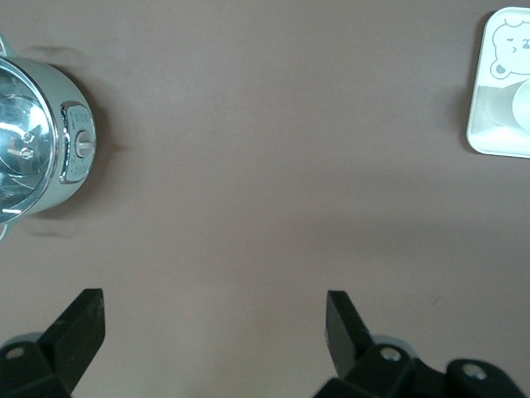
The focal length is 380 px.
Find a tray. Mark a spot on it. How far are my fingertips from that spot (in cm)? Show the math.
Where the fingertips would meet: pixel (215, 311), depth ≈ 16.4 cm
Tray: pixel (486, 131), depth ≈ 58.0 cm
Forward = object depth - fingertip depth = 58.0 - 16.4 = 41.6 cm
Right of the fingertips ≈ 39.4 cm
Down from the fingertips ≈ -11.9 cm
Distance = √(forward² + right² + down²) = √(41.6² + 39.4² + (-11.9)²) = 58.5 cm
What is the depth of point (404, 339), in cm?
64.4
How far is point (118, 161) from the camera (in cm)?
64.1
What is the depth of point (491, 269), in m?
0.619
